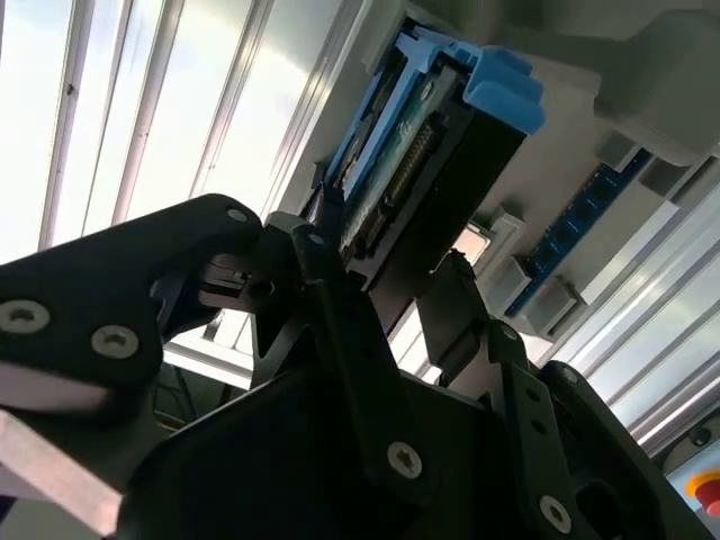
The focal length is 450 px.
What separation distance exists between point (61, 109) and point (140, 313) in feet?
0.80

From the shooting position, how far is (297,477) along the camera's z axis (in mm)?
63

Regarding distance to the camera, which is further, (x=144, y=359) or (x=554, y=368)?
(x=554, y=368)

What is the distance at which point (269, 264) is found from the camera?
10.6cm

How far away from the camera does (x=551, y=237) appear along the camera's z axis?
273mm

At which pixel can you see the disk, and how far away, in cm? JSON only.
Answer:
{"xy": [422, 169], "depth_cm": 10.6}

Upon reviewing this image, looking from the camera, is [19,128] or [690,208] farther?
[690,208]

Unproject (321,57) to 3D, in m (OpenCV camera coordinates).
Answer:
(-0.019, -0.111, 0.235)

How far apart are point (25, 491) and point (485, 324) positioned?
102mm

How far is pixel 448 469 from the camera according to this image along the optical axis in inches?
2.95

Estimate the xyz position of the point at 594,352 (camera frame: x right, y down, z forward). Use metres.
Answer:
(0.183, 0.065, 0.342)

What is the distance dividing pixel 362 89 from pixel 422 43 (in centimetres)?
11.0

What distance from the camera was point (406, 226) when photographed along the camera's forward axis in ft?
0.37

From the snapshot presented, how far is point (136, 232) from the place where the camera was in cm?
8.5

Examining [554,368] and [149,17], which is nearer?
[554,368]

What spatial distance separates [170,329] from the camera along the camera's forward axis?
0.293 ft

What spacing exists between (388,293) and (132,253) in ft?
0.22

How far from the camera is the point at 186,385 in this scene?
148.6 centimetres
